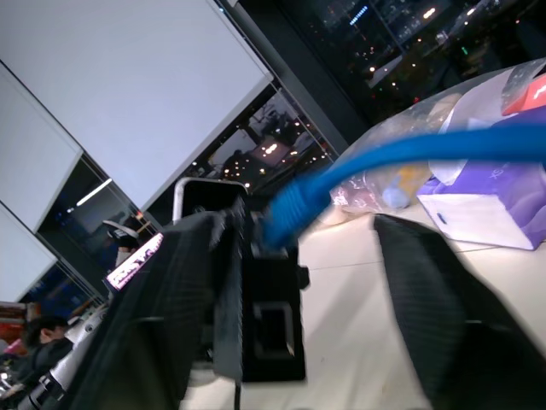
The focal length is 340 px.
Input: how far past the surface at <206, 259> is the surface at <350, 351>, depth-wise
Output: 213mm farther.
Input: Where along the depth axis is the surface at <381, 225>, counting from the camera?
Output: It's about 97mm away.
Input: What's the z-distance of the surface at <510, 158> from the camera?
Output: It's about 64mm away.
